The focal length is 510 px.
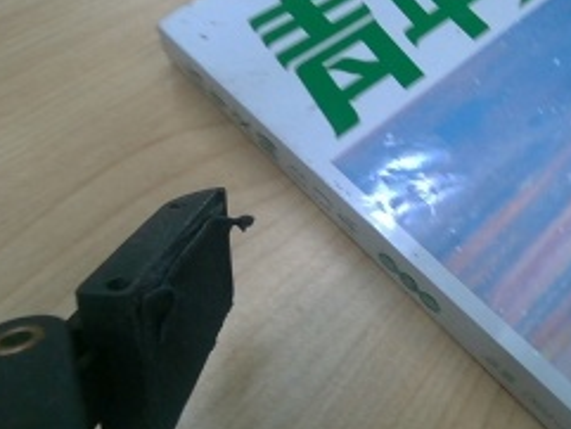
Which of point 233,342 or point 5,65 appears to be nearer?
point 233,342

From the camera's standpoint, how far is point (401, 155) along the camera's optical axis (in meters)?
0.14

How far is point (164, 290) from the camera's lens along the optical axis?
0.236ft

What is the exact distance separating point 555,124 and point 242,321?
0.343 feet

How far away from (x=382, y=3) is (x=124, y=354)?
13.9cm

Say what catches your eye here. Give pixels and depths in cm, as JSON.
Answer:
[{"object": "magazine", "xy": [520, 143], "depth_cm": 13.8}]

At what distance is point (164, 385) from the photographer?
73 millimetres

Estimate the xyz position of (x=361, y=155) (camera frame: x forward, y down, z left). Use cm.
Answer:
(13.7, -1.6, -2.1)

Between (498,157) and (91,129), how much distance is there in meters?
0.12

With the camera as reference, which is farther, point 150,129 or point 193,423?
point 150,129

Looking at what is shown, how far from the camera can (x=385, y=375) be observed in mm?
126

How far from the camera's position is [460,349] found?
0.13m

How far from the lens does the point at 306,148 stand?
0.453 ft

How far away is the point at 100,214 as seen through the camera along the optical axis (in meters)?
0.15

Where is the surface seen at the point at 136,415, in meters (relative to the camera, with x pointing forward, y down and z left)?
(0.070, 0.026, 0.019)

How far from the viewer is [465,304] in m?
0.12

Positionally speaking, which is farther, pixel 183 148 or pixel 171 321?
pixel 183 148

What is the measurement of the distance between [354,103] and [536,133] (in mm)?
54
